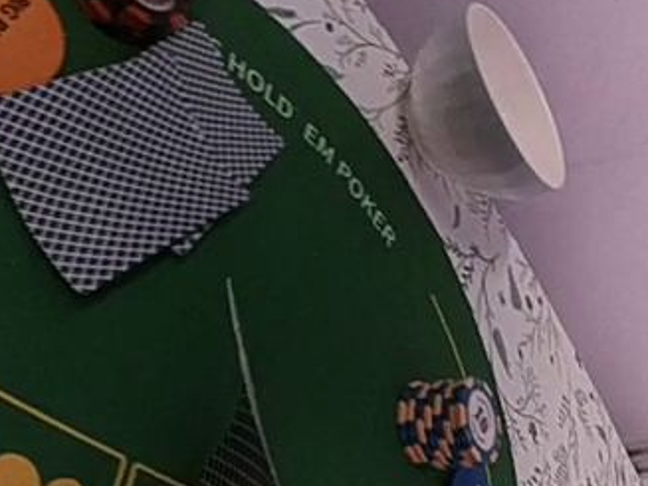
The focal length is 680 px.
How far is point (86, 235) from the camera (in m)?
0.18
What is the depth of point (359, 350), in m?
0.28
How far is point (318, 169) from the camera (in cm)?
29.2
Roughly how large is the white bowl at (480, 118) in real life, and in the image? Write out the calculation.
True size ~ 10.2 cm
Opposite edges: (436, 30), (519, 197)
Apparent size = sqrt((519 - 436)**2 + (197 - 30)**2) = 186 px
